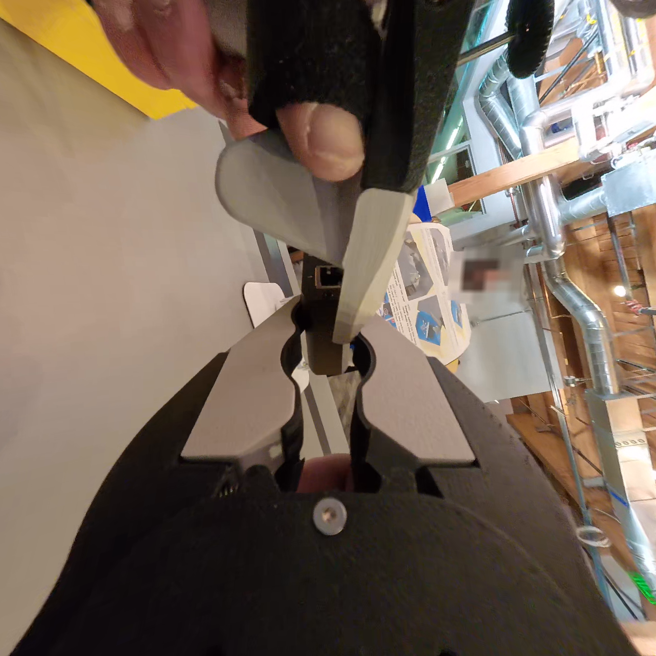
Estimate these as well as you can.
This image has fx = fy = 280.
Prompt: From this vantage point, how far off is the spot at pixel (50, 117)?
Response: 226 mm.

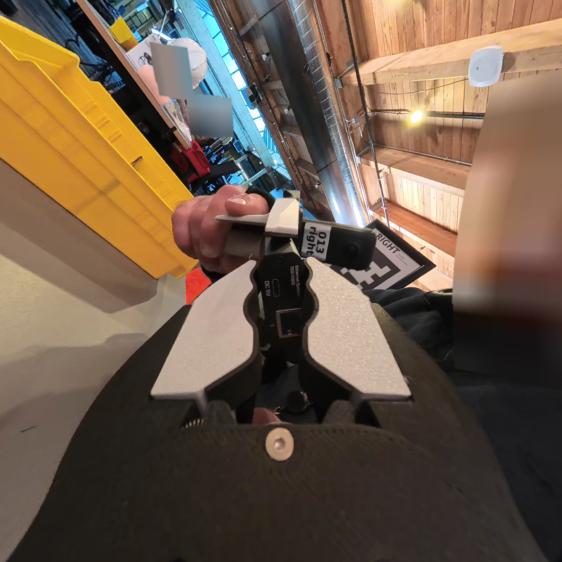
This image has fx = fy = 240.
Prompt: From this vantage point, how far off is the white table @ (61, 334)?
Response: 200 mm.

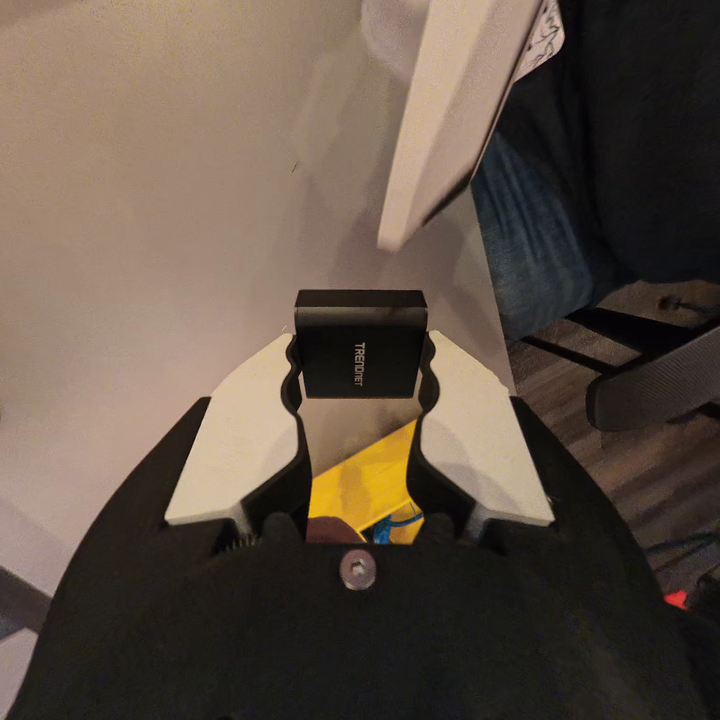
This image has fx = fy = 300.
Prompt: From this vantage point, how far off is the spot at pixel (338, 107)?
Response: 236 mm.

